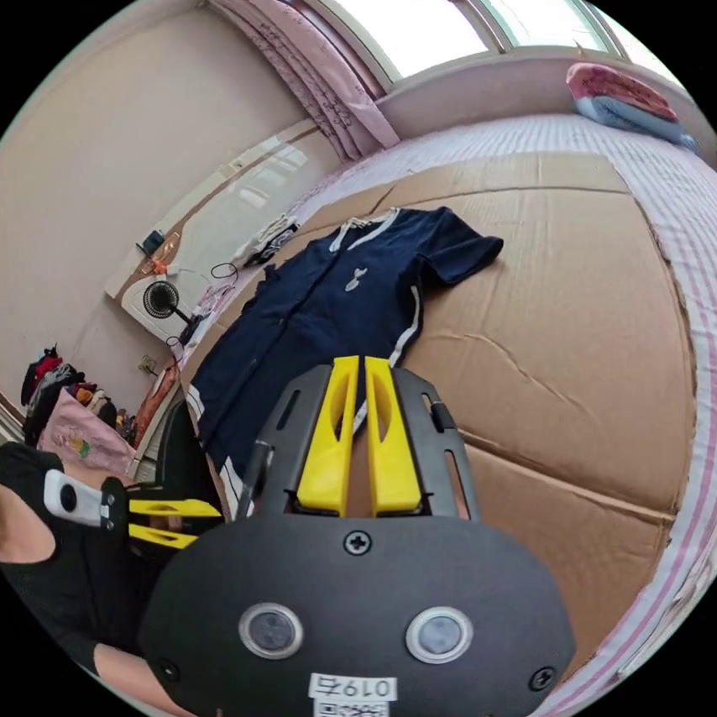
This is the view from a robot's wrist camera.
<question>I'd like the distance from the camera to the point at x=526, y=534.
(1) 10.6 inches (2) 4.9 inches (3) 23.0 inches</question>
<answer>(2) 4.9 inches</answer>
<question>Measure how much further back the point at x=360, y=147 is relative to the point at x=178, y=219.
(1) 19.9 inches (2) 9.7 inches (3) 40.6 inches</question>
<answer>(1) 19.9 inches</answer>
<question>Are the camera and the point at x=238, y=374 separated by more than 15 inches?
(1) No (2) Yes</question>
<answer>(2) Yes</answer>
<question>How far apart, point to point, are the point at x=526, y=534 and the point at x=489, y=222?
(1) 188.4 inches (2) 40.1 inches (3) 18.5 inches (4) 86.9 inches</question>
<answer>(3) 18.5 inches</answer>
